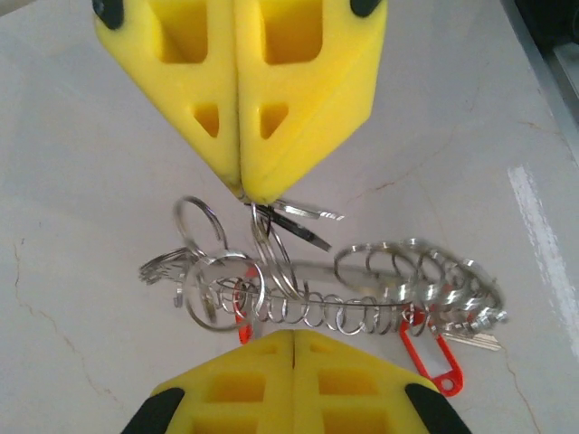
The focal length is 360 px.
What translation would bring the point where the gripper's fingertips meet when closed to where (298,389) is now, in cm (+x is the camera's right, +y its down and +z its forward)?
(0.0, -0.4, -3.0)

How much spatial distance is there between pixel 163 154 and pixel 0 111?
29.2cm

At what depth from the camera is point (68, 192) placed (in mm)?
362

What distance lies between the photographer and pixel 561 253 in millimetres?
210

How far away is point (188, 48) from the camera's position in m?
0.07

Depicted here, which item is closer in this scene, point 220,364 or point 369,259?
point 220,364

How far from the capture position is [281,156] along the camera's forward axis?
0.06 m

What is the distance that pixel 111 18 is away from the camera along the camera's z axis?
6.3cm

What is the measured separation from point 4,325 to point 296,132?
393mm

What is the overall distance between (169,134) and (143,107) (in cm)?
5.7

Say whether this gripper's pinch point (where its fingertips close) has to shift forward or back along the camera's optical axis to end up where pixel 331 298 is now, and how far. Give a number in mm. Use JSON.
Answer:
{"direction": "forward", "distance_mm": 143}

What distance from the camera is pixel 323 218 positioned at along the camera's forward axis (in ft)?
0.87

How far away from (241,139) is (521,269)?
0.21m

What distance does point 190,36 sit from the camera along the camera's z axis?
0.07 m

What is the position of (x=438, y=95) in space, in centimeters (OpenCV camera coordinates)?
(11.4, -9.3, 27.0)

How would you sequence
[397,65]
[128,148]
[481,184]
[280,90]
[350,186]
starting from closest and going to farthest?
[280,90] → [481,184] → [350,186] → [397,65] → [128,148]

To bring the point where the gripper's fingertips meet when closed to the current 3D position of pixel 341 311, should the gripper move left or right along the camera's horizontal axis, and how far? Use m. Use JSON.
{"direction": "right", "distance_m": 0.031}

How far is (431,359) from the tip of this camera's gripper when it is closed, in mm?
153

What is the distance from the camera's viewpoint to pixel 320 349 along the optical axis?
0.08 metres

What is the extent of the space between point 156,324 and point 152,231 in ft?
0.26

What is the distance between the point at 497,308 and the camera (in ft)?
0.68

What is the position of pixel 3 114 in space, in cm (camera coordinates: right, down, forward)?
(-36.9, -13.2, 45.4)

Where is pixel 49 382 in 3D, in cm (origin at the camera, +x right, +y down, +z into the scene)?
(-19.8, 13.7, 28.9)

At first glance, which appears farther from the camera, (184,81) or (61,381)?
(61,381)

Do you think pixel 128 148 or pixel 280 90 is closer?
pixel 280 90

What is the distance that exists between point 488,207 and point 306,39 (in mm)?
210

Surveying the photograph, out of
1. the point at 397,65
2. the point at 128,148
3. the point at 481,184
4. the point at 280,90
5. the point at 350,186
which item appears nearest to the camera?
the point at 280,90
